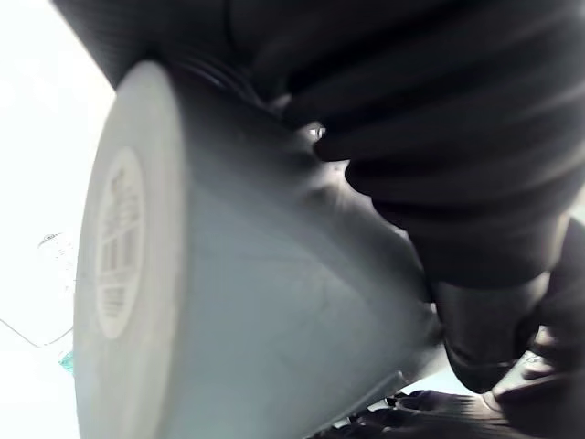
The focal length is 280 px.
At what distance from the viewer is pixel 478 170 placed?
0.171 ft

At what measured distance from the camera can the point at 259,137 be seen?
63 millimetres

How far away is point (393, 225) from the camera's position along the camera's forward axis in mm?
70

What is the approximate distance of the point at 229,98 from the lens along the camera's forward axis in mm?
63

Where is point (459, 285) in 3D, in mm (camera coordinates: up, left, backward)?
(-16, -42, -73)

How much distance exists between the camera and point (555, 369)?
3.17 inches

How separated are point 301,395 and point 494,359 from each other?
0.064 meters

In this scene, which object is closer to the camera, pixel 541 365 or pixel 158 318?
pixel 158 318

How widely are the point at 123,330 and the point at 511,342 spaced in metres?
0.107

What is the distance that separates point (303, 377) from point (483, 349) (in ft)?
0.191

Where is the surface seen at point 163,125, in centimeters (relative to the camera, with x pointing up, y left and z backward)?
(2.2, 3.0, -6.0)

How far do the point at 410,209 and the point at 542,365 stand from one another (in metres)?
0.067

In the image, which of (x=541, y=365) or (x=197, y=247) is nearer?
(x=197, y=247)

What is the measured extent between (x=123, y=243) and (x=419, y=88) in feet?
0.256

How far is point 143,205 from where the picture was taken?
0.064m

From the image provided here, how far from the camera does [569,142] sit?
0.049 meters

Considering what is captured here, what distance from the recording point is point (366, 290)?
7.2 cm

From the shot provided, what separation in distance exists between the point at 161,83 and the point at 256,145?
2.4 cm

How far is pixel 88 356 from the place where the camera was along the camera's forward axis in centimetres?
9.1

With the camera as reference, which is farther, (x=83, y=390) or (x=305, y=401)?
(x=83, y=390)

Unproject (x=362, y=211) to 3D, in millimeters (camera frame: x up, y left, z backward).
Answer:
(4, -16, -71)
